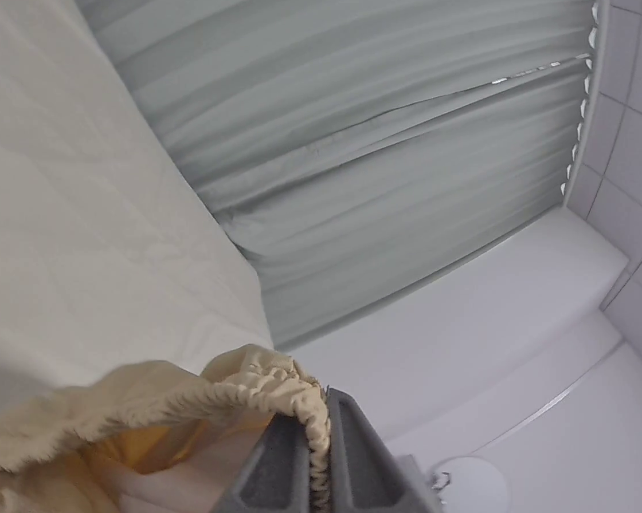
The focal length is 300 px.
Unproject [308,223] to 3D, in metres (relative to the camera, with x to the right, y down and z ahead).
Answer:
(-0.062, -0.168, 1.505)

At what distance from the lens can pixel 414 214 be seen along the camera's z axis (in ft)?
5.578

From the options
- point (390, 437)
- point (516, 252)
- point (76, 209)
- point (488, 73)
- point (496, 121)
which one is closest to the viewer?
point (76, 209)

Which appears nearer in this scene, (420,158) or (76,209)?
(76,209)

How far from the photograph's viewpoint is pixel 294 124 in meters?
1.175

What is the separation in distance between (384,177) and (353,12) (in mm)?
784

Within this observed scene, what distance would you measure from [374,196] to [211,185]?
0.814 m

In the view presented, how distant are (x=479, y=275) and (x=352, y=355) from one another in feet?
3.740

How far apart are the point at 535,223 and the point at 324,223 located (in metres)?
1.967

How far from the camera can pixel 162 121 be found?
0.992 meters

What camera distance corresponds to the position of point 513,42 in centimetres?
112.1

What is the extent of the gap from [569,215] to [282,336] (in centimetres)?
268.1

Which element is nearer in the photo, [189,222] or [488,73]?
[189,222]

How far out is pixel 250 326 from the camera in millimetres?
1153

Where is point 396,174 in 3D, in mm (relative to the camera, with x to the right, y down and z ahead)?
(392, -420, 1469)

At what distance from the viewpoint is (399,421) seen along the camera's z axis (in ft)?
6.096

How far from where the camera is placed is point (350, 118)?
1.223 m

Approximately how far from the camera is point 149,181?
0.796 m

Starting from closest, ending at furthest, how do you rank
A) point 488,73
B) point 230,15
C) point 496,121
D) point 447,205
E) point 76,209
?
point 76,209
point 230,15
point 488,73
point 496,121
point 447,205

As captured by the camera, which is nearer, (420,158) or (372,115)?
(372,115)

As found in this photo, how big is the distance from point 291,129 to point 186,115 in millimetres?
433

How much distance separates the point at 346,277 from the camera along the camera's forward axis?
187.9 centimetres

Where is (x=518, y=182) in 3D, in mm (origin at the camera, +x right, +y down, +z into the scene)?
(1392, -506, 1825)
